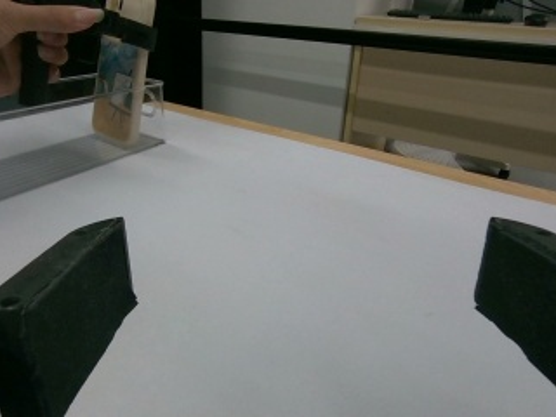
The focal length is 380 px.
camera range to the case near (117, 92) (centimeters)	40
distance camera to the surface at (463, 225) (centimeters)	33
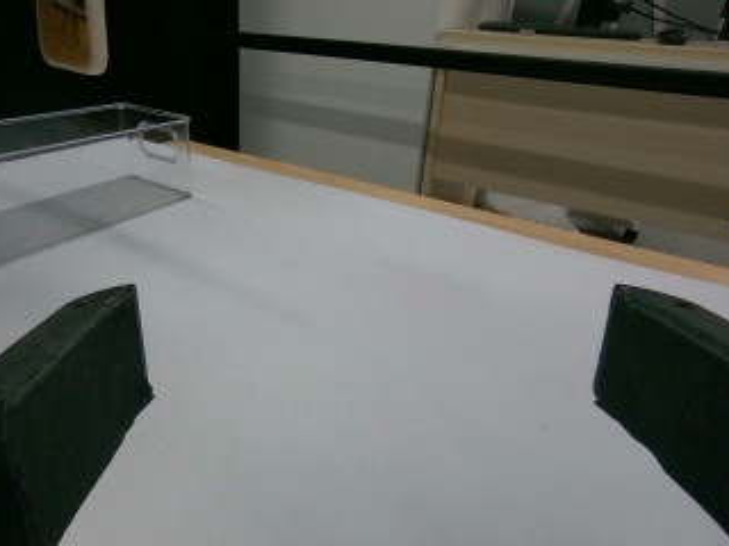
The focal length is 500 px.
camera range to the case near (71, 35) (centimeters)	31
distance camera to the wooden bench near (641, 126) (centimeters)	128
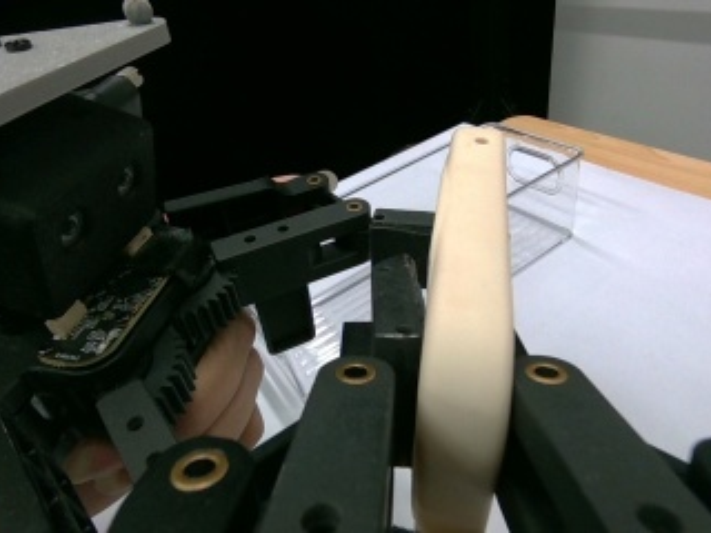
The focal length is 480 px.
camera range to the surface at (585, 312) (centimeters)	32
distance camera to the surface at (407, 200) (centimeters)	47
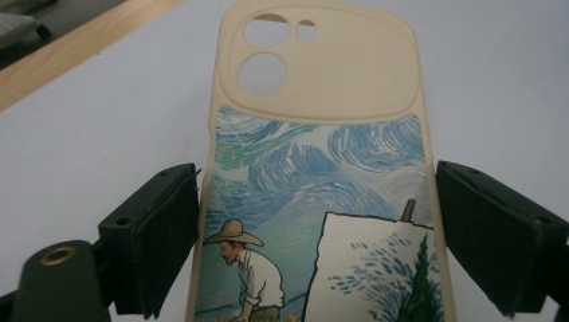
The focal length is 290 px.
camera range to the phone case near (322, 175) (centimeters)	8
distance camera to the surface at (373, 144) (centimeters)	9
